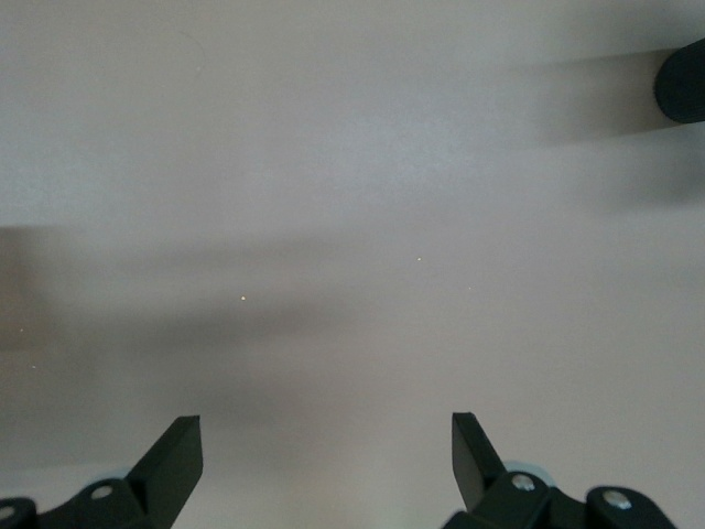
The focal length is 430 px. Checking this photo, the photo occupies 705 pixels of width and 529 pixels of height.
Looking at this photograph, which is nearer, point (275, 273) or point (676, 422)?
point (275, 273)

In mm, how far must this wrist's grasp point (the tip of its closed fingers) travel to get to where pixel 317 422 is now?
487

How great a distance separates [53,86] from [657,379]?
91.1cm

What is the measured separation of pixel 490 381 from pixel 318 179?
374 mm

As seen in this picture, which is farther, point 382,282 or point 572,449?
point 572,449

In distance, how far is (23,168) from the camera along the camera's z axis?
54.7 cm

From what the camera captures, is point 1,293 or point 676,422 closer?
point 1,293

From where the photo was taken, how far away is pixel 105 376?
1.972 ft

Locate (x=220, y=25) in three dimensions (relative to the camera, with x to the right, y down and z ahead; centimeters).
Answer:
(-16.6, -29.6, 52.0)

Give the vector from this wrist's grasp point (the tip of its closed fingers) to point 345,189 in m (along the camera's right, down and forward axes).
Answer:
(-0.002, -0.161, 0.395)

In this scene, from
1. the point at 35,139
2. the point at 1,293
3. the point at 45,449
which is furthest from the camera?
the point at 45,449

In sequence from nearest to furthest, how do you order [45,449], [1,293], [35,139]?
[35,139] < [1,293] < [45,449]

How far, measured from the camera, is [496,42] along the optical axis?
1.734ft

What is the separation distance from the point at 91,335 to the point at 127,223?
169 millimetres

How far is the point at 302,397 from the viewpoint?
0.611 m

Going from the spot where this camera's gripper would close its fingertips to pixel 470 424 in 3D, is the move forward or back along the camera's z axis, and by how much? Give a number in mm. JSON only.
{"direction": "back", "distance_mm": 28}

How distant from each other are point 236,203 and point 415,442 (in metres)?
0.427

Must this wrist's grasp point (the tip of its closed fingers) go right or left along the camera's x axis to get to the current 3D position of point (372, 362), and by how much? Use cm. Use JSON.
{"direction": "right", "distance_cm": 3.6}

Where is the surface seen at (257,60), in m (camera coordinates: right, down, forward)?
(-0.122, -0.257, 0.528)

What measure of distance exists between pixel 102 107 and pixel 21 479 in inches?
21.88

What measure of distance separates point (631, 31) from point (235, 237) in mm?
568

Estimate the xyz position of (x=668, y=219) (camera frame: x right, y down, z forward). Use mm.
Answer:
(424, -63, 572)

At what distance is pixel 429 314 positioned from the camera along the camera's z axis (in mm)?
592

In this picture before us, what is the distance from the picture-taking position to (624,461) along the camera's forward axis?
63.9cm

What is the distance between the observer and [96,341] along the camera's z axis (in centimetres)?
59.1

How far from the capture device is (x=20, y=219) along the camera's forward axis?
55.9 centimetres

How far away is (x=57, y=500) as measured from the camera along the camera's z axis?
0.636 m
